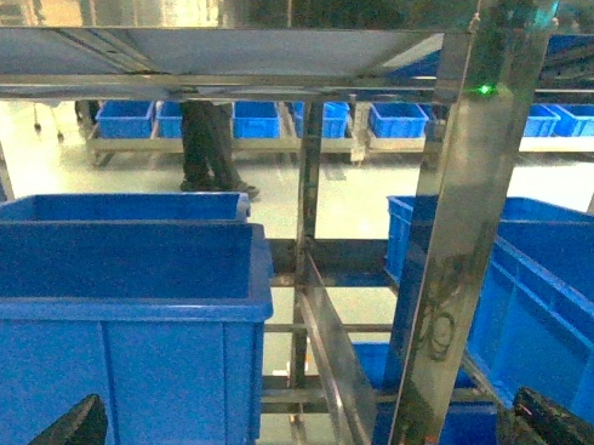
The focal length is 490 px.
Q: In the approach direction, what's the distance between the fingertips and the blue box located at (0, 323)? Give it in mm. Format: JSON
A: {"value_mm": 262}
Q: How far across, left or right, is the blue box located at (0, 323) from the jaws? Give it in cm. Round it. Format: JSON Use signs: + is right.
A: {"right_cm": -23}
